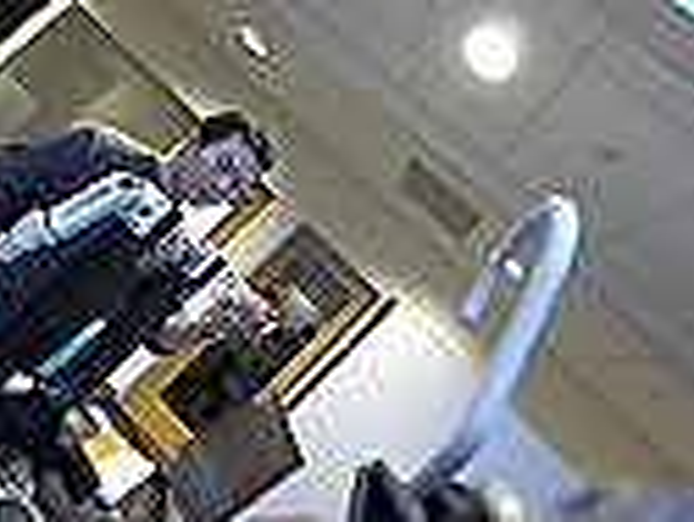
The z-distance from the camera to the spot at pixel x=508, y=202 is 9.0 feet.
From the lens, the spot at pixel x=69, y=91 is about 14.8 feet away.
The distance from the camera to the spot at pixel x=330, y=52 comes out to 9.6 feet.
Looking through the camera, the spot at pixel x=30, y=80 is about 14.8 feet away.
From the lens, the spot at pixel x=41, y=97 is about 14.8 feet away.
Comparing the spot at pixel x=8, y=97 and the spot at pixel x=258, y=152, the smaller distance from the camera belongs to the spot at pixel x=258, y=152.
